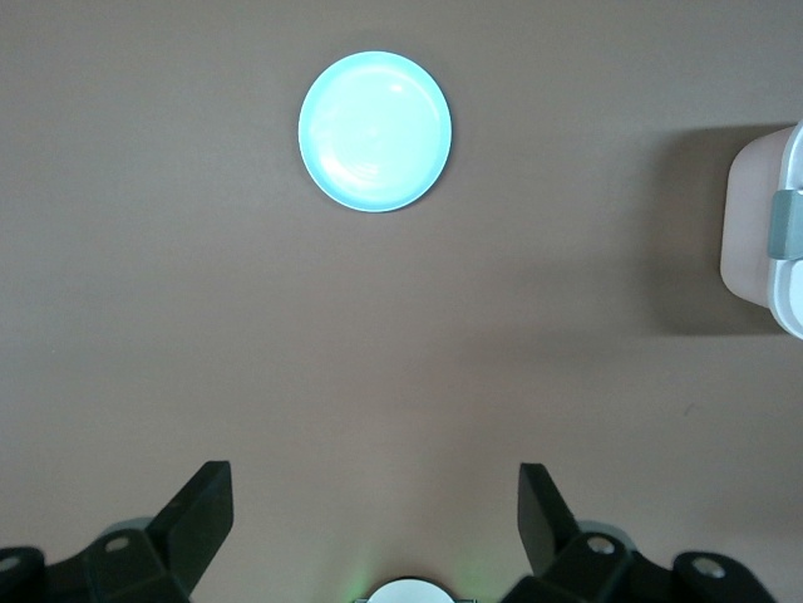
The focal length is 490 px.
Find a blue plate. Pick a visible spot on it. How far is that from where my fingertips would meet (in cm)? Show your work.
Where the fingertips would meet: at (374, 491), depth ≈ 16.4 cm
Blue plate: at (374, 122), depth ≈ 59.1 cm
Forward = object depth − fingertip depth = 59.1 − 16.4 = 42.7 cm
Right of the fingertips ≈ -2.7 cm
Down from the fingertips ≈ -28.7 cm
Total distance = √(forward² + right² + down²) = √(42.7² + (-2.7)² + (-28.7)²) = 51.5 cm
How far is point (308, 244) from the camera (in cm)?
63.1
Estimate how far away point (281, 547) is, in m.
0.72
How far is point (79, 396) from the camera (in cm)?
68.9
